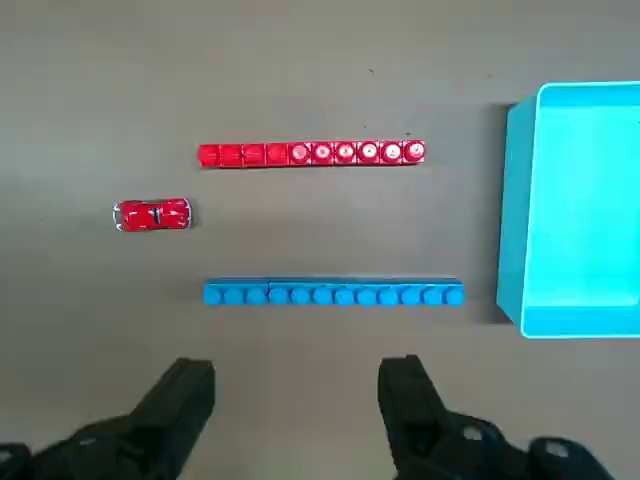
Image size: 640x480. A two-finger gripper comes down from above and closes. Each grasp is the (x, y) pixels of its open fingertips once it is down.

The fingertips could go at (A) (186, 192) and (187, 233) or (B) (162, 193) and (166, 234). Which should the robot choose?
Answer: B

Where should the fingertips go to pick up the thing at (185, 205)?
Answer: [[150, 195], [155, 234]]

